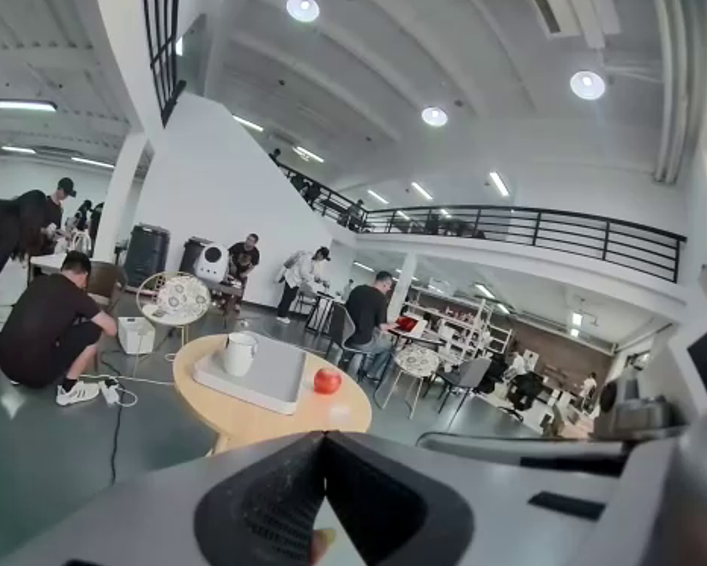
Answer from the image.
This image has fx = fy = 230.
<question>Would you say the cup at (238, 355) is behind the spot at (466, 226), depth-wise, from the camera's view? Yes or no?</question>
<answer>no</answer>
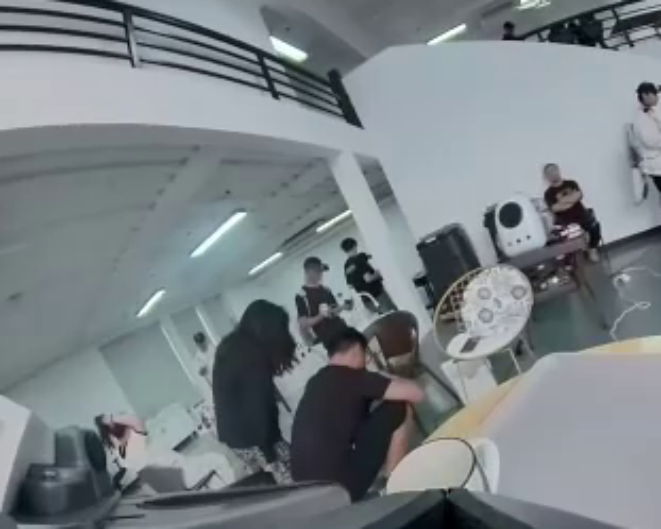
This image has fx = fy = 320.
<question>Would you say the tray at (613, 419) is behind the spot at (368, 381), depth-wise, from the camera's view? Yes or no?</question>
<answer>no</answer>
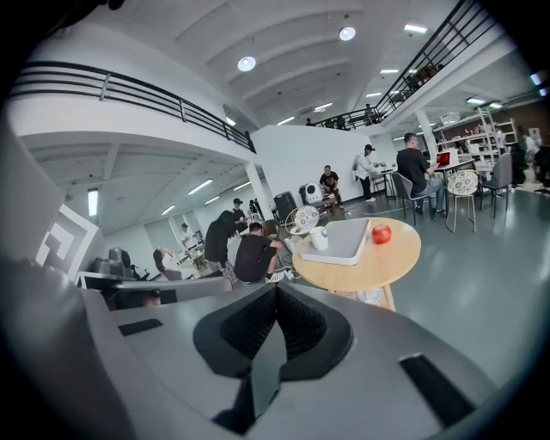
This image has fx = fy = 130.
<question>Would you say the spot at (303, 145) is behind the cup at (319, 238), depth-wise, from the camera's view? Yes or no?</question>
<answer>yes</answer>
